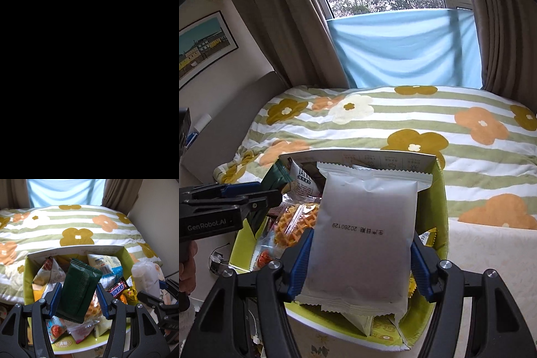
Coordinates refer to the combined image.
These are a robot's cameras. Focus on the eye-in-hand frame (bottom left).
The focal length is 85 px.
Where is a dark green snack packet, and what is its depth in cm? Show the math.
Position in the image: (79, 290)
Opposite edges: (62, 286), (92, 296)
Size in the image = sqrt((92 - 62)**2 + (296 - 286)**2) = 32 px
Real size ~ 4.4 cm
Depth = focal length * real size / size in the image = 85 * 4.4 / 32 = 11.7 cm
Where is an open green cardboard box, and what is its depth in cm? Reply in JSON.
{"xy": [27, 277], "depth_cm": 18.5}
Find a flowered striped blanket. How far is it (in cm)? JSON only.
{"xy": [57, 227], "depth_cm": 70.5}
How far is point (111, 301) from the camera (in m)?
0.077
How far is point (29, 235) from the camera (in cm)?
62.0
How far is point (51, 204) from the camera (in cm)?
94.0
